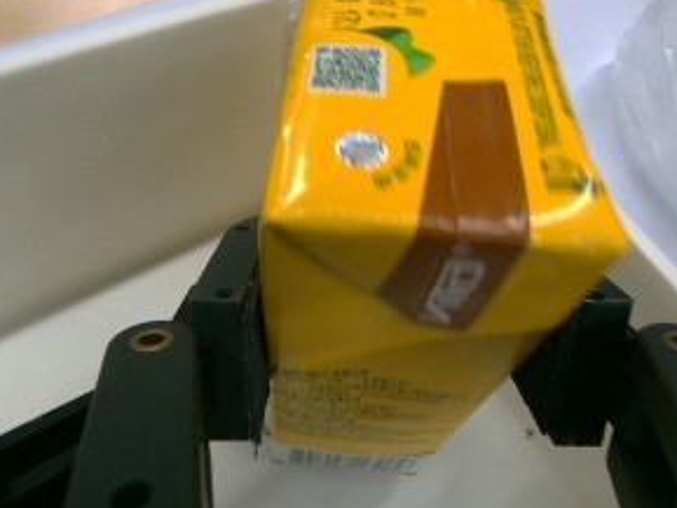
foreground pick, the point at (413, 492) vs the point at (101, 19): the point at (413, 492)
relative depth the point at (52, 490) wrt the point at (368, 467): -8 centimetres
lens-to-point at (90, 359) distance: 15 centimetres
